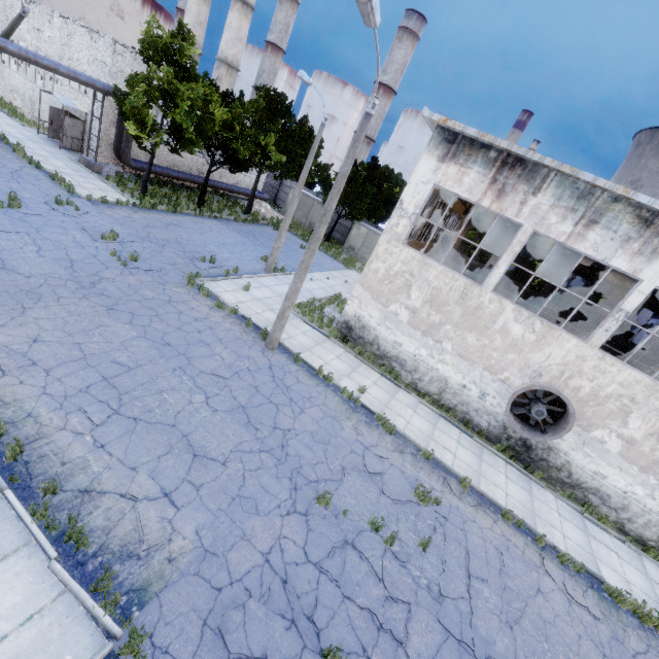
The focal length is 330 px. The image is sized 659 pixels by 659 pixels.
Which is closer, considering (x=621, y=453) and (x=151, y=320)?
(x=151, y=320)

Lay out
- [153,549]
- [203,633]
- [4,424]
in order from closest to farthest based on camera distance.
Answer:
[203,633], [153,549], [4,424]

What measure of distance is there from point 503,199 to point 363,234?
23271 mm

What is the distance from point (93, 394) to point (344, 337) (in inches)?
417

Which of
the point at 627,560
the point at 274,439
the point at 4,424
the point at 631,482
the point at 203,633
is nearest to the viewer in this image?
the point at 203,633

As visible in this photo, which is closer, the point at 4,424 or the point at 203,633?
the point at 203,633

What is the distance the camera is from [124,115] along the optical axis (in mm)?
20203

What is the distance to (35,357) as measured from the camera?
808cm

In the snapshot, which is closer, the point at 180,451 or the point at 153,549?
the point at 153,549

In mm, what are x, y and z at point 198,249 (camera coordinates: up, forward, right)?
(4499, 18578, -7402)

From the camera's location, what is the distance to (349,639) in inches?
232

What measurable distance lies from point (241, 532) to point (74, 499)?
10.1 feet

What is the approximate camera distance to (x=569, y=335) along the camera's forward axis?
12.2m

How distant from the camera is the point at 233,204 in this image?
102 feet

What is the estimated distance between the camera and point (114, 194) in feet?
67.3

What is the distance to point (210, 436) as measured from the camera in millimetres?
8320

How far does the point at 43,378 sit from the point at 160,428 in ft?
9.55

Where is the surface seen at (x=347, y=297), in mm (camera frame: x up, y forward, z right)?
(2252, 22875, 1251)

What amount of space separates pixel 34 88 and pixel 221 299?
92.0 ft

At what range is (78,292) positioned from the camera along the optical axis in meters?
10.9

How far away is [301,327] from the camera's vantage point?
51.5 ft

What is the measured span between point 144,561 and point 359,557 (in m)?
4.31

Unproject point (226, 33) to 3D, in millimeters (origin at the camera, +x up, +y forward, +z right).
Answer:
(34534, 38438, -12072)
